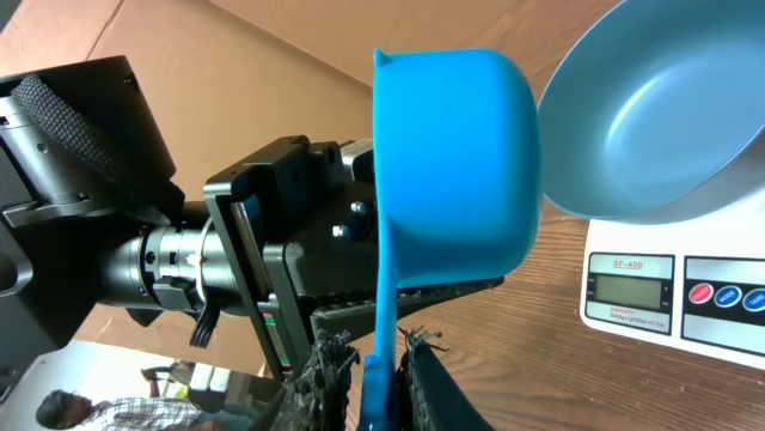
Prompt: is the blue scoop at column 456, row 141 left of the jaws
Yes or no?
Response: no

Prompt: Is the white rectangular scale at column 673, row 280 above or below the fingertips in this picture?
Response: above

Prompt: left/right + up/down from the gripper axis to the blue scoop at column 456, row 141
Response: right 2.0 cm / up 4.6 cm

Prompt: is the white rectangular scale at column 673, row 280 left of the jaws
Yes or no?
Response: no

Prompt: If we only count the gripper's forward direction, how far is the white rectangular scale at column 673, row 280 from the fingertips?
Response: approximately 15.5 cm

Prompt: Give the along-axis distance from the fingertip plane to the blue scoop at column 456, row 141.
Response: approximately 2.7 cm

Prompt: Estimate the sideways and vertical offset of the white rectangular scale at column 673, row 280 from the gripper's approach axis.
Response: right 20.5 cm / down 8.3 cm

